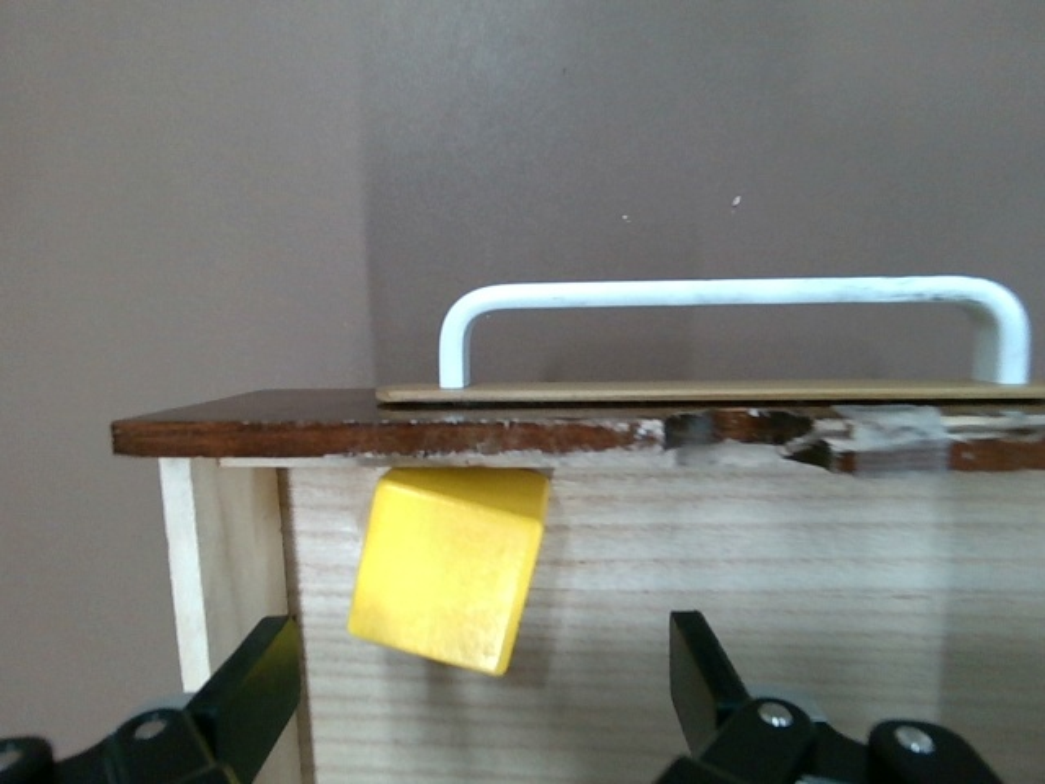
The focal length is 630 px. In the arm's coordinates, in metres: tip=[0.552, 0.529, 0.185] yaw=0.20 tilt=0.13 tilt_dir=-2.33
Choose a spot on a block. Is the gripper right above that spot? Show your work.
Block: at (449, 564)
Going straight down, the gripper lands at: (493, 597)
Offset right in the picture ≈ -0.012 m
Offset up in the picture ≈ 0.010 m
Picture right, in the arm's axes = (cos(yaw), sin(yaw)) = (cos(0.20), sin(0.20)) = (0.980, 0.199)
Picture up, in the arm's axes = (-sin(yaw), cos(yaw)) = (-0.199, 0.980)
Move = offset right × picture right + offset up × picture up = -0.012 × (0.980, 0.199) + 0.010 × (-0.199, 0.980) = (-0.014, 0.007) m
Target = tip + move = (0.552, 0.529) + (-0.014, 0.007) = (0.538, 0.536) m
Length of the move = √((-0.014)² + 0.007²) = 0.016 m
Lined up (within 0.02 m)? 0.016 < 0.02, so yes
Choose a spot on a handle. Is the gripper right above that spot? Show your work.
Handle: at (735, 296)
Going straight down, the gripper lands at: (493, 597)
Offset right in the picture ≈ 0.068 m
Offset up in the picture ≈ 0.082 m
Picture right, in the arm's axes = (cos(yaw), sin(yaw)) = (cos(0.20), sin(0.20)) = (0.980, 0.199)
Picture up, in the arm's axes = (-sin(yaw), cos(yaw)) = (-0.199, 0.980)
Move = offset right × picture right + offset up × picture up = 0.068 × (0.980, 0.199) + 0.082 × (-0.199, 0.980) = (0.050, 0.094) m
Target = tip + move = (0.552, 0.529) + (0.050, 0.094) = (0.602, 0.623) m
Length of the move = √(0.050² + 0.094²) = 0.106 m
Lined up (within 0.02 m)? 0.106 ≥ 0.02, so no
